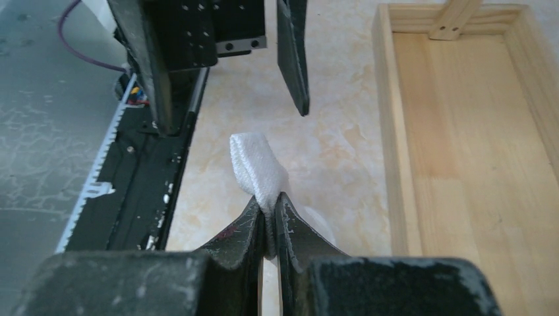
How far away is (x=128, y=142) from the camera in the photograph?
0.430 m

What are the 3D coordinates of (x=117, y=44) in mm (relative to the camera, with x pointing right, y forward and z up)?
(-307, 534, 219)

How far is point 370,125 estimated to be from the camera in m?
0.429

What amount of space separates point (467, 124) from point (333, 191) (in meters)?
0.226

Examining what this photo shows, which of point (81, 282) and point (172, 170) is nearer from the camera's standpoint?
point (81, 282)

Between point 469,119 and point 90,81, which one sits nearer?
point 469,119

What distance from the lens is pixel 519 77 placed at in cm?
44.4

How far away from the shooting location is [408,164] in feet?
1.118

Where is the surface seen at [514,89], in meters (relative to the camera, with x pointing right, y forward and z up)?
(0.363, 0.436, 0.109)

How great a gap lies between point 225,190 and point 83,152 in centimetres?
23.1

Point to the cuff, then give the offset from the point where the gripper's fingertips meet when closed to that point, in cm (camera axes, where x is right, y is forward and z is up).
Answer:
(256, 164), offset (-0.6, -2.0, 1.8)

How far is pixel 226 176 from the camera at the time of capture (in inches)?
15.91

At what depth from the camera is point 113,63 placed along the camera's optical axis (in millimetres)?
513

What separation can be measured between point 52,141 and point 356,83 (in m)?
0.490

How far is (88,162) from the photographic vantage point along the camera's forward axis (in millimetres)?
419

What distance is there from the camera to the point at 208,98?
0.469 m

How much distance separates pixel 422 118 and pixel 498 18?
229 mm

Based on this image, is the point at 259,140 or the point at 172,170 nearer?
the point at 259,140
